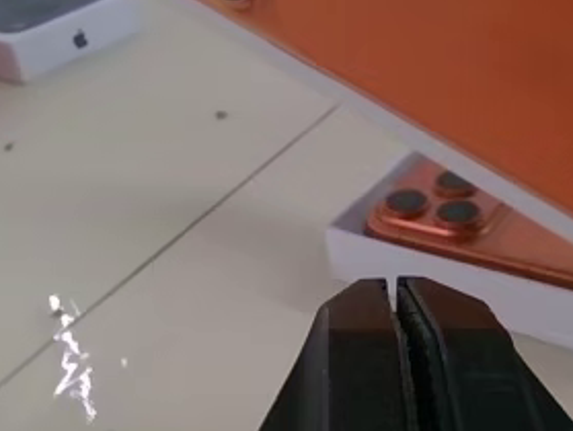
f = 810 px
The depth of point (413, 189) is 0.273m.
Measured from the camera, point (276, 146) is 0.372m away.
Point (413, 399) sits 0.071m from the camera.
In the comparison between point (136, 35) and point (524, 191), the closer to the camera is point (524, 191).
Measured point to point, point (413, 399) and point (11, 148) are 0.389m apart.
